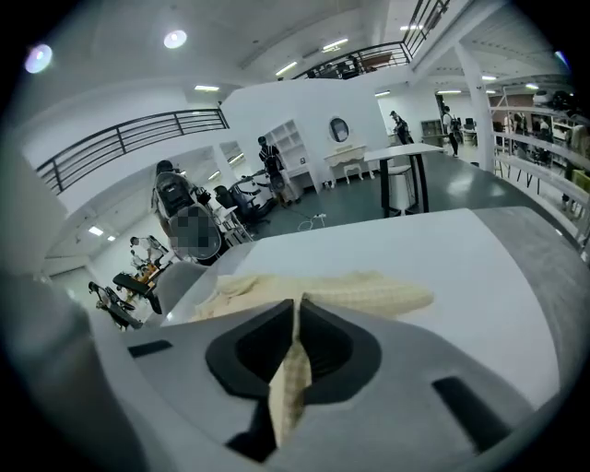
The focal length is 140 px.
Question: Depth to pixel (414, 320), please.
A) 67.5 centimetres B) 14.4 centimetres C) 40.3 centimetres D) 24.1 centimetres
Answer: B) 14.4 centimetres

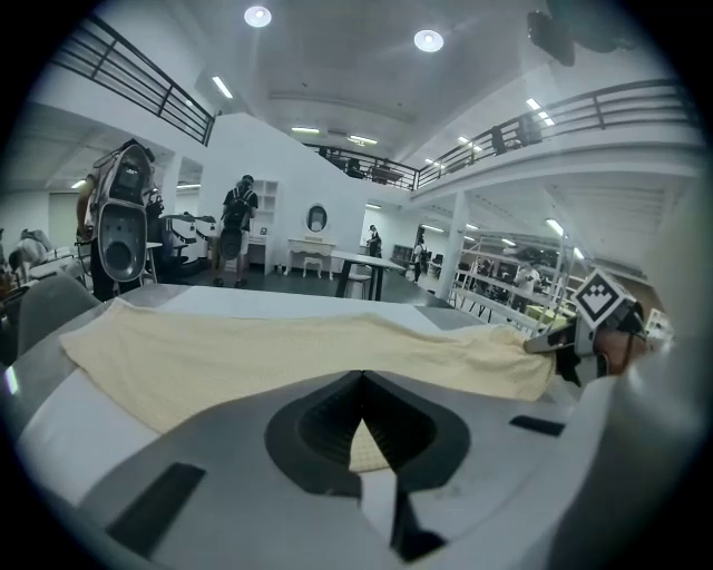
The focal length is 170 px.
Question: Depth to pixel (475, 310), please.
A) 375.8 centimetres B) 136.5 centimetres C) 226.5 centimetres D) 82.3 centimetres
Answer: A) 375.8 centimetres

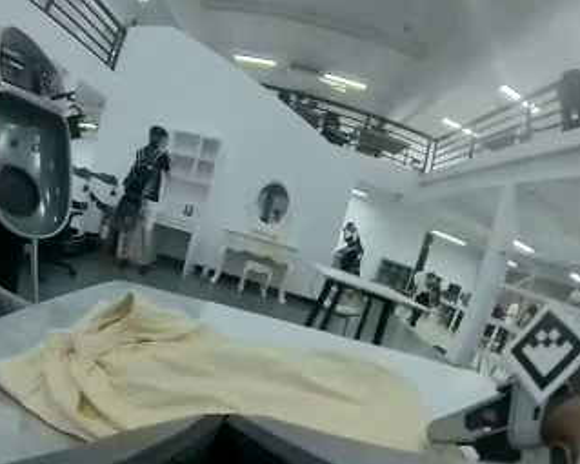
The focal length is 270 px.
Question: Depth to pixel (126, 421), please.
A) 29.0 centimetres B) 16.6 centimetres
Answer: B) 16.6 centimetres

